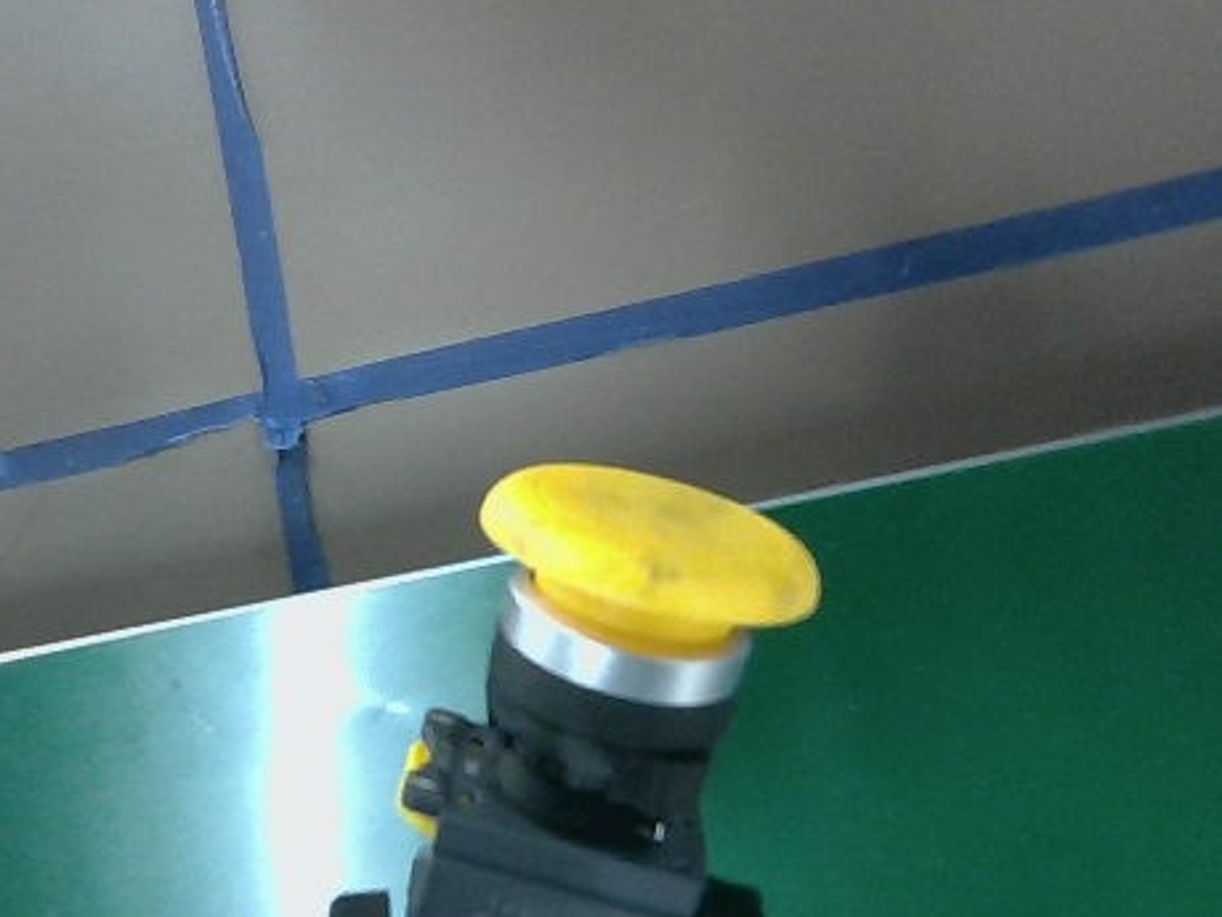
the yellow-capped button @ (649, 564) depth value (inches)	5.6
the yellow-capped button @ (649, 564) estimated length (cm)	4.2
